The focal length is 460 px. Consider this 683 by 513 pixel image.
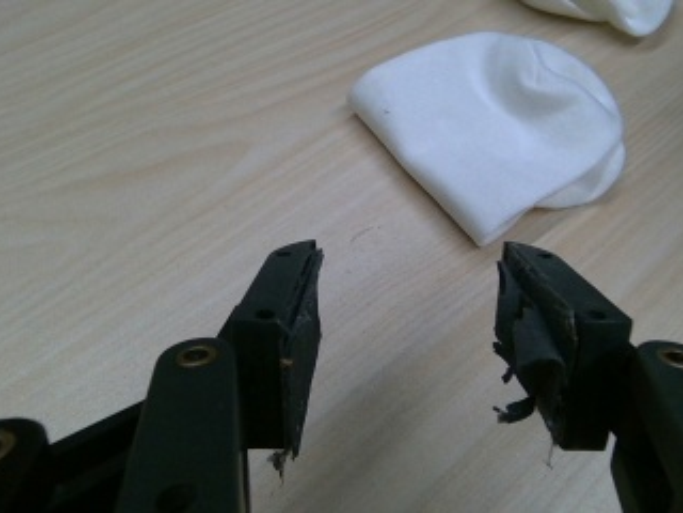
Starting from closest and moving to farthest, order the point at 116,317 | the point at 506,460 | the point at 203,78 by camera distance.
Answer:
the point at 506,460 → the point at 116,317 → the point at 203,78

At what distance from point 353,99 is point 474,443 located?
131mm

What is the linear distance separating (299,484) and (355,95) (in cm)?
13.8

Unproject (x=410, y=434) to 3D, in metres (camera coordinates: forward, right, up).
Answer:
(0.126, 0.019, -0.049)

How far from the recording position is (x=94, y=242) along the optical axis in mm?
157

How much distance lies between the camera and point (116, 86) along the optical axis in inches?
7.76

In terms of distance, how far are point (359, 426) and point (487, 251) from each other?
0.241 ft

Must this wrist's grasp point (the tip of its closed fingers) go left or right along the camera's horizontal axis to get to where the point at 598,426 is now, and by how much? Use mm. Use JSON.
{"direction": "right", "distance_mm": 22}

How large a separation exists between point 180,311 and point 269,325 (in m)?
0.08

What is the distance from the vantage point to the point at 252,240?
15.8cm

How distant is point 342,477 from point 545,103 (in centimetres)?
14.6

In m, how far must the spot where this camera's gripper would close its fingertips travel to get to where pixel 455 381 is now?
0.04

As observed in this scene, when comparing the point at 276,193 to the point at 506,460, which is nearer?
the point at 506,460

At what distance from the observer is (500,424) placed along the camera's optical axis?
127mm

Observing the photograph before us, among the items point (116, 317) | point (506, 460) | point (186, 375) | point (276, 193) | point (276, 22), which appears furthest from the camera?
point (276, 22)

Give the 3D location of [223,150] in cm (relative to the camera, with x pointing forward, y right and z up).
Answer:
(18.0, -4.5, 4.0)

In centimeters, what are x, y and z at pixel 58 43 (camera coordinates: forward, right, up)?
(21.1, -12.4, 9.3)

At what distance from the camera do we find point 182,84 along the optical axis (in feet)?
0.65

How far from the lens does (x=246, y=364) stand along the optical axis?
0.07 meters

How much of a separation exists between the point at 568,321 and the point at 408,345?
0.07 metres

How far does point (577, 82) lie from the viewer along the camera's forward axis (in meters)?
0.18

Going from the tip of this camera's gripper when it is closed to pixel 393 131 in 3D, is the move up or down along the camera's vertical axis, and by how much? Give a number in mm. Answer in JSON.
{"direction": "up", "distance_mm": 54}

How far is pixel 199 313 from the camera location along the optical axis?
14.4 centimetres

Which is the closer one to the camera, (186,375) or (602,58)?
(186,375)

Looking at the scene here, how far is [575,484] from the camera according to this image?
119 millimetres

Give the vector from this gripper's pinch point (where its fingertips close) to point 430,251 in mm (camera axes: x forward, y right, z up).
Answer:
(45, 13, 9)

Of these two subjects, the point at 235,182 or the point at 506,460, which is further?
the point at 235,182
